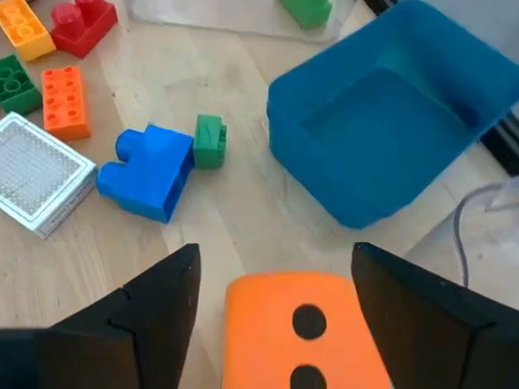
Would the blue brick at <150, 176> mostly fit inside a crop of the image's left half?
yes
Which side of the photo is the blue box at <397, 119> on, left or right?
right
Right or left: which direction should I push the blue brick at <150, 176> to widen its gap from the photo's centre line?
left
